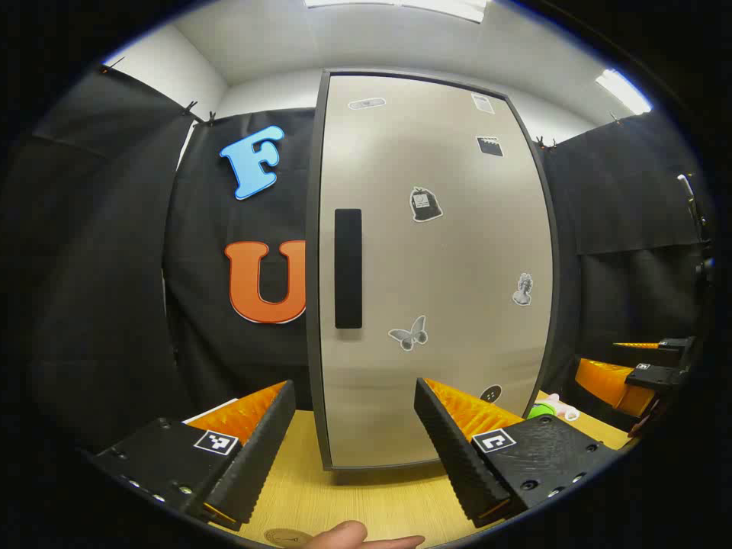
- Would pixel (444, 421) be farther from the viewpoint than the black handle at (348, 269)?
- nope
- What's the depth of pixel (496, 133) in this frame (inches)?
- around 11.7in
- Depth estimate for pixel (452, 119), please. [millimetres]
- around 296mm
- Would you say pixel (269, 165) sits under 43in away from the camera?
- yep
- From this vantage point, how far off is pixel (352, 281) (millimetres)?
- around 281mm
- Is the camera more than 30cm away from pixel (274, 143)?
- yep
